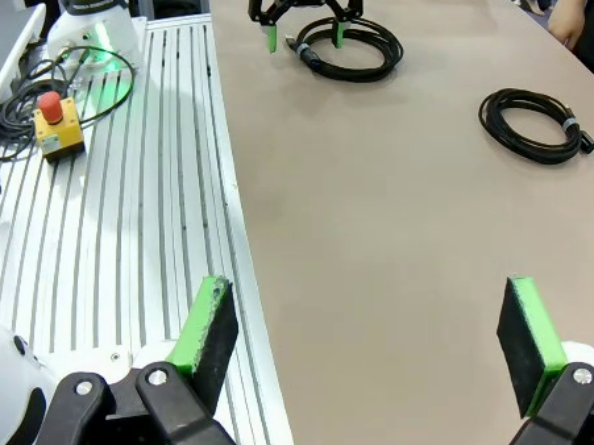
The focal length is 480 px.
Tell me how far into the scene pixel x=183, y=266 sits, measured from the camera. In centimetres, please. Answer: 59.0 cm
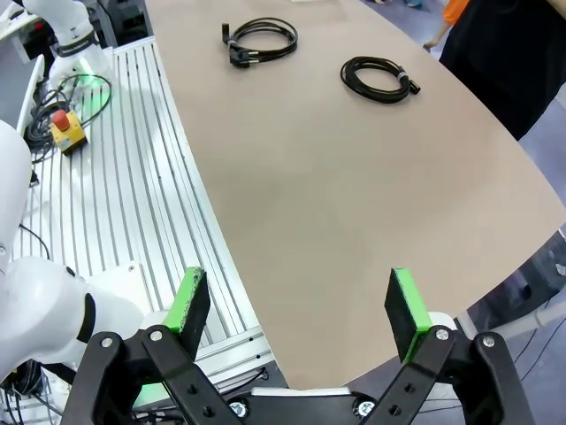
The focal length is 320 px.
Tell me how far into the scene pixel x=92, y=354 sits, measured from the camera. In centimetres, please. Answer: 8.1 cm
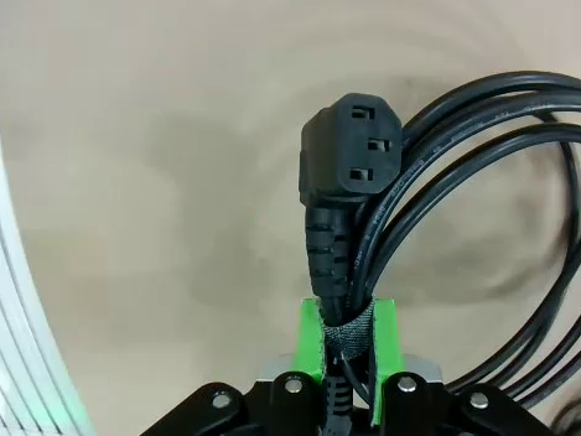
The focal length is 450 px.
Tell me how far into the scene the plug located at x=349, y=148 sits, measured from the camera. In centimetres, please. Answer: 11.1 cm
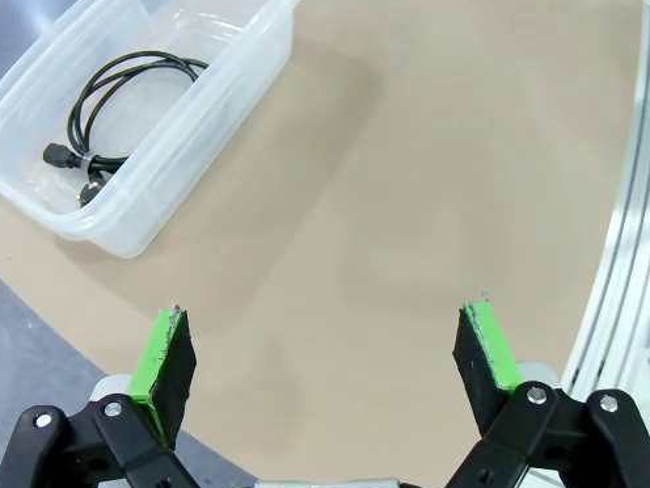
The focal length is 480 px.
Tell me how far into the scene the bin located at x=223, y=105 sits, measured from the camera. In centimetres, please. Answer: 39.6 cm
